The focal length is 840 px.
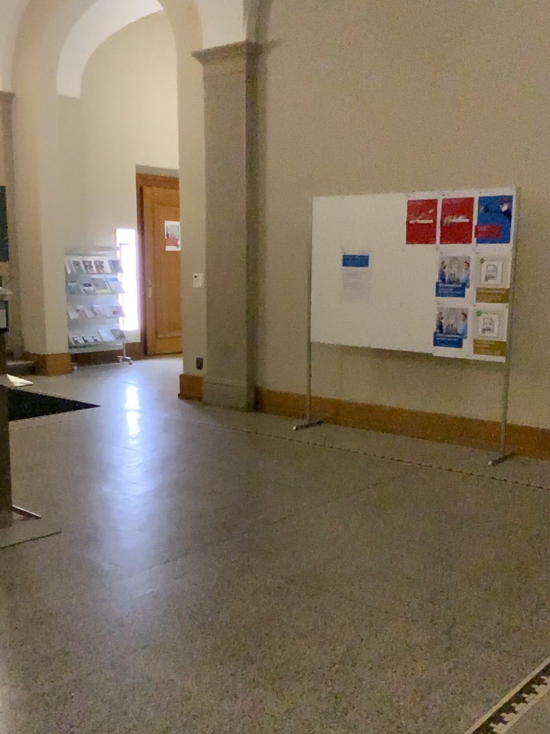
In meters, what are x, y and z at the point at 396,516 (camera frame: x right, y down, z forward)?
(0.69, 0.84, 4.68)

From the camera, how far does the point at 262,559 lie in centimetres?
403

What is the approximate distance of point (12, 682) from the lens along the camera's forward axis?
2.86m

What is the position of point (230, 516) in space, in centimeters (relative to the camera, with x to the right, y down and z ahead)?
(-25, 83, 465)

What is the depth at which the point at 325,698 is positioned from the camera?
2764mm

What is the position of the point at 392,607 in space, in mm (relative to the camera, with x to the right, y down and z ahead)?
(496, 1013, 3492)

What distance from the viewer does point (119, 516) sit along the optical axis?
15.2 feet

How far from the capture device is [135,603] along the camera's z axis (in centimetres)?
352

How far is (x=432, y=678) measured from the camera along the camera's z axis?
2.89 m

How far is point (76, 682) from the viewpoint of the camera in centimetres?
286

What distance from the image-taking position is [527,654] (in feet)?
10.1

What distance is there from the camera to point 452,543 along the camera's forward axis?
424 cm
